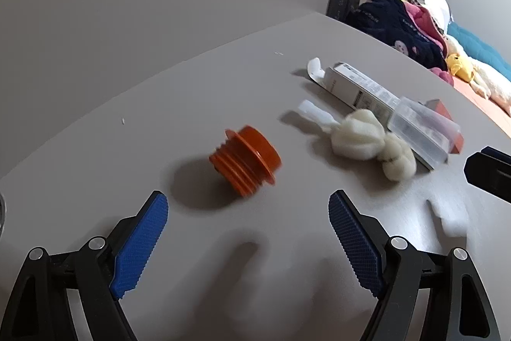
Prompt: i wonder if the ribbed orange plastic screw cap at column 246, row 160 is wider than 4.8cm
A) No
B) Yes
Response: A

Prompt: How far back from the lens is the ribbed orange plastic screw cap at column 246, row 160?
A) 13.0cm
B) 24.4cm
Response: A

